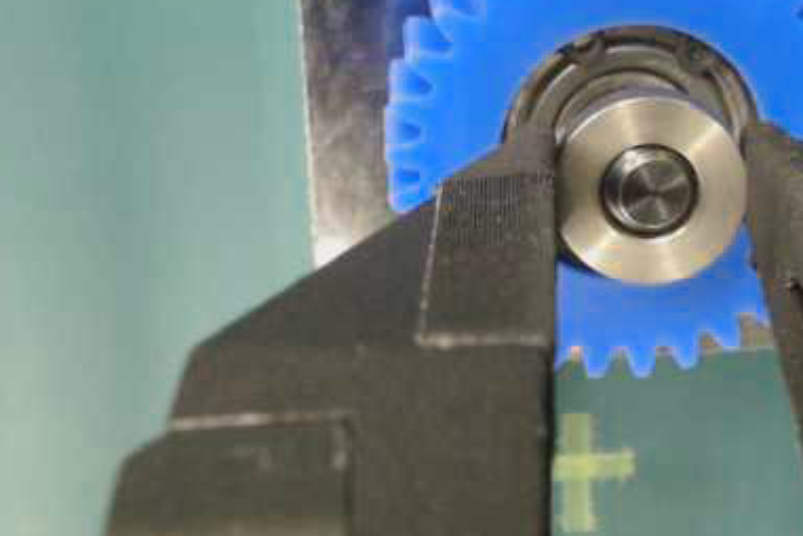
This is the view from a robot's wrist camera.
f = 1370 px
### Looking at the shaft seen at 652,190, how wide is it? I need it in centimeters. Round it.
around 1 centimeter

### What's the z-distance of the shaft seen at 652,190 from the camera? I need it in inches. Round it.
around 7 inches

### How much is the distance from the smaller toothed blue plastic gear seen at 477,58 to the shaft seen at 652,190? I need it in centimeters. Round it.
around 3 centimeters

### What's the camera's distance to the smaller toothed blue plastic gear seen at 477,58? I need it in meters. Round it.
around 0.18 meters

